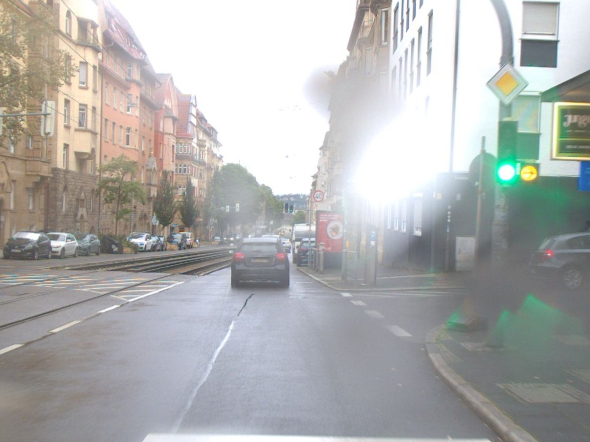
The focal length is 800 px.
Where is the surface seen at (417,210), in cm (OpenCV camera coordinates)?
(483, -39, 3162)

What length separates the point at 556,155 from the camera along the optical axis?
37.5ft

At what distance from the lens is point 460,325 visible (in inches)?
505

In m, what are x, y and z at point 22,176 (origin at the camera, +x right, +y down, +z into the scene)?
(-17.98, -2.80, 53.49)

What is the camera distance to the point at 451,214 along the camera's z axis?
1048 inches

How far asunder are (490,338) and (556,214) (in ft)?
53.3

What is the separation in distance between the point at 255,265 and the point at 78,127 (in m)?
46.7

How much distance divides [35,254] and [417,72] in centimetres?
2217

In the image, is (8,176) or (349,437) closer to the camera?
(349,437)

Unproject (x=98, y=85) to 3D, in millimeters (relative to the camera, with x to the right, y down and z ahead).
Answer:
(-16629, -10922, 68734)

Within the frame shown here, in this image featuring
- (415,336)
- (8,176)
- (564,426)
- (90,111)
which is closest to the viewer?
(564,426)

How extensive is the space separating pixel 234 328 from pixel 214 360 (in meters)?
3.41

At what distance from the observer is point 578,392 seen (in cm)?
771

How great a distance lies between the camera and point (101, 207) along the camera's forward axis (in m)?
74.8

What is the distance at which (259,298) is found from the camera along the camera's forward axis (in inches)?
762

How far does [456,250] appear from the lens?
2654 cm

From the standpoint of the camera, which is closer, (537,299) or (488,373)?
(488,373)

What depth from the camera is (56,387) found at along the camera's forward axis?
328 inches

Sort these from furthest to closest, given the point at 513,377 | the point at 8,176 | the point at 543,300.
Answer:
the point at 8,176
the point at 543,300
the point at 513,377

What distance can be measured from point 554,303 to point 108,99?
65373mm

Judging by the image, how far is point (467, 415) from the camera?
730 centimetres

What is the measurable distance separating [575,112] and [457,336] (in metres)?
3.55

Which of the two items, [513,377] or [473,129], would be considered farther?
[473,129]
